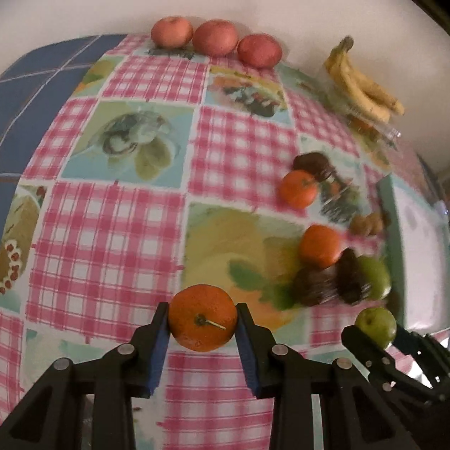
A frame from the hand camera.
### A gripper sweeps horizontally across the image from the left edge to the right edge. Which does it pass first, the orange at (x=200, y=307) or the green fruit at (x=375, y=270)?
the orange

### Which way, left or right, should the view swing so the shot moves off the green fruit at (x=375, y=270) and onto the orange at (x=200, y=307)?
left

